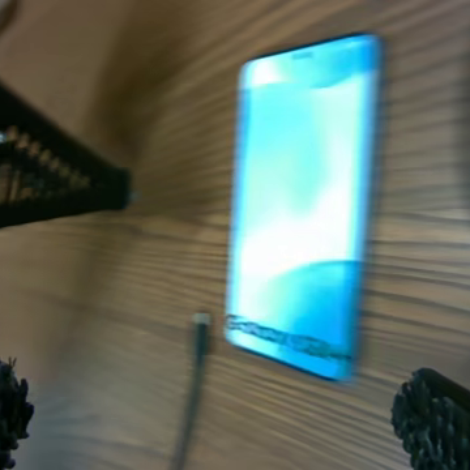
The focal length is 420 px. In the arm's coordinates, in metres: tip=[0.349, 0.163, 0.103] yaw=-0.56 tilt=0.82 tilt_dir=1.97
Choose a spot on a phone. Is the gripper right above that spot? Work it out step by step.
Phone: at (311, 84)
Spot straight below the gripper: (398, 317)
Error right in the picture ≈ -0.039 m
Error up in the picture ≈ 0.107 m
Picture right, in the arm's axes = (cos(yaw), sin(yaw)) = (cos(-0.56), sin(-0.56)) = (0.847, -0.531)
Picture up, in the arm's axes = (-sin(yaw), cos(yaw)) = (0.531, 0.847)
Move = error right × picture right + error up × picture up = -0.039 × (0.847, -0.531) + 0.107 × (0.531, 0.847) = (0.024, 0.111) m
Goal = tip + move = (0.349, 0.163) + (0.024, 0.111) = (0.373, 0.274) m
Length of the move = √(0.024² + 0.111²) = 0.114 m
Lined up (within 0.02 m)? 0.114 ≥ 0.02, so no
